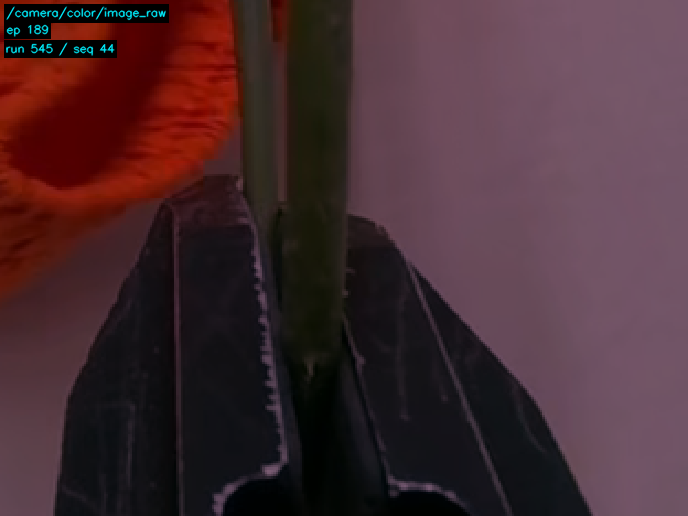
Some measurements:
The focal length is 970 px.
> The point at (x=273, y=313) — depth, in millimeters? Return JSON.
{"estimate_mm": 69}
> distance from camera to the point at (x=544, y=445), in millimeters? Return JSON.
{"estimate_mm": 66}
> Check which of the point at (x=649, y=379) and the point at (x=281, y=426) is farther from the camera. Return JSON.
{"estimate": "point at (x=649, y=379)"}
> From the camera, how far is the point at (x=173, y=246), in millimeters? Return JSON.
{"estimate_mm": 73}
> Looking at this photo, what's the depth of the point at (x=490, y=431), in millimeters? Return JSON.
{"estimate_mm": 66}
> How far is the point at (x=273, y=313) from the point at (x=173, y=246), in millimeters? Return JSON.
{"estimate_mm": 10}
